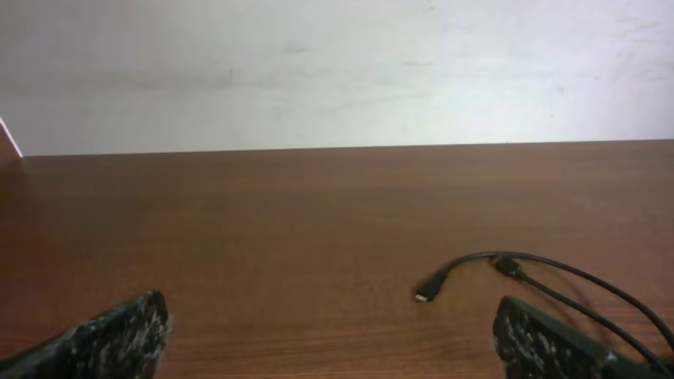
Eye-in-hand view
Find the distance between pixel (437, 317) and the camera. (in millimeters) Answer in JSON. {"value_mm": 300}
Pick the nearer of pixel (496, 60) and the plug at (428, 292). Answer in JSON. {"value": "plug at (428, 292)"}
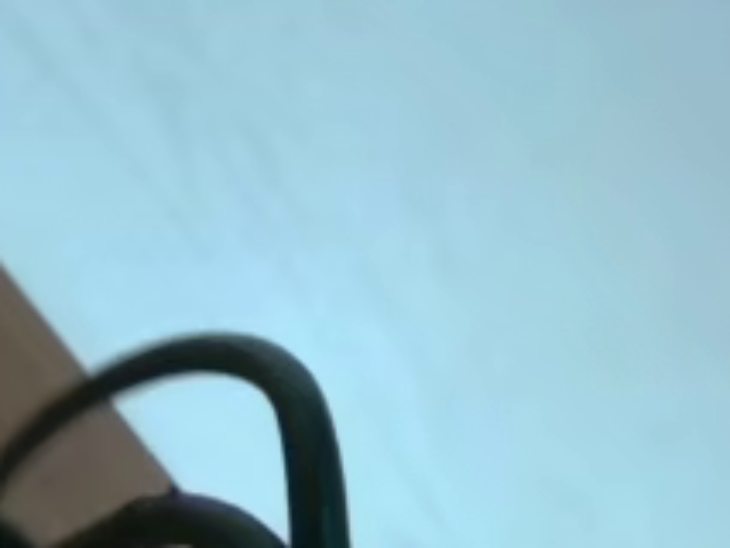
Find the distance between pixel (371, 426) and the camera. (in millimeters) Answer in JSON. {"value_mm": 585}
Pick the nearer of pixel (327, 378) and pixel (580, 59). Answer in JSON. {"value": "pixel (580, 59)"}
